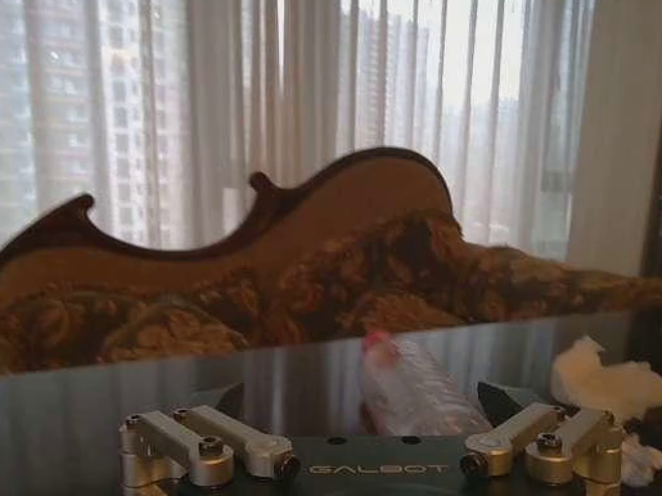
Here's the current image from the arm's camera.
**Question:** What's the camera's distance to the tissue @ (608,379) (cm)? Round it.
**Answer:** Approximately 43 cm.

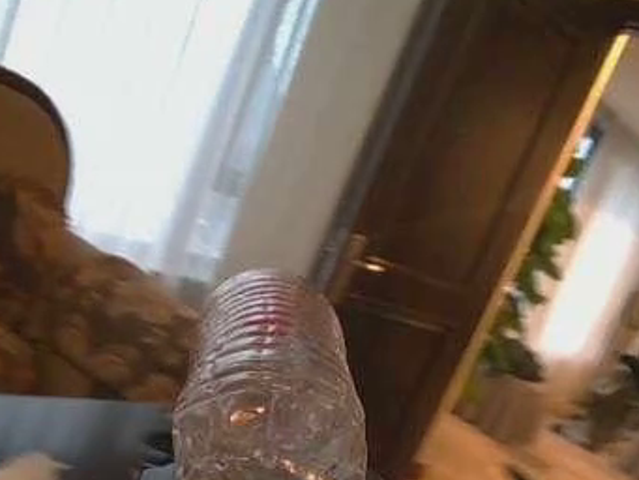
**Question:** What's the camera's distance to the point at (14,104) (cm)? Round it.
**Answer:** Approximately 183 cm.

